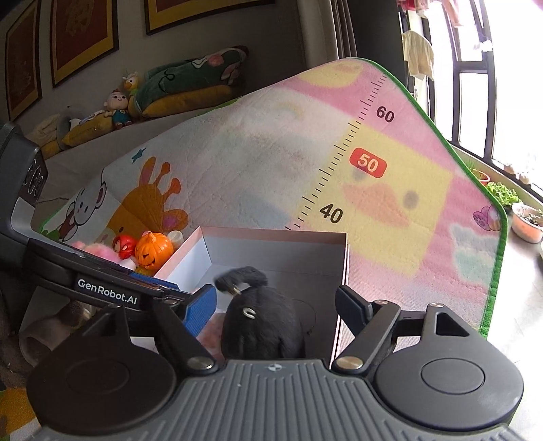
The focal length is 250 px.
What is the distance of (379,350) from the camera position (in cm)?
6.1

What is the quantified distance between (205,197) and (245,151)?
10.1 cm

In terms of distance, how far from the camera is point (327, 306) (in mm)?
271

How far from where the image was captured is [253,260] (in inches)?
13.15

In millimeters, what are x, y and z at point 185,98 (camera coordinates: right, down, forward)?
(-377, -552, 922)

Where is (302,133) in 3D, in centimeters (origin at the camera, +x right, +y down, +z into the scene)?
(4.5, -15.2, 38.2)

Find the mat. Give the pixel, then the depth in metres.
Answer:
(272, 163), 0.383 metres

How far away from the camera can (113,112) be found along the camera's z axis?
1.044 metres

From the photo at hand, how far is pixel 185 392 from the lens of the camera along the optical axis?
0.044 m

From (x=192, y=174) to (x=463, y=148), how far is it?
9.755 ft

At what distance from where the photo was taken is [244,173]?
390 mm

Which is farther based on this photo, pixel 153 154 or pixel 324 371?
pixel 153 154

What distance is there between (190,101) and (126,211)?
0.671 m

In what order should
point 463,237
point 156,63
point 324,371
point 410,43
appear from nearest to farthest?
point 324,371 → point 463,237 → point 410,43 → point 156,63

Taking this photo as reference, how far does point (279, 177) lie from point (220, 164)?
102 mm

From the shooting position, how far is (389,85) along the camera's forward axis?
1.194 feet

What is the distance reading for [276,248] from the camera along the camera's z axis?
0.311 metres

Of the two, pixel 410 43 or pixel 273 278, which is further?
pixel 410 43

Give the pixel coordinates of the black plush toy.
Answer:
[261, 326]
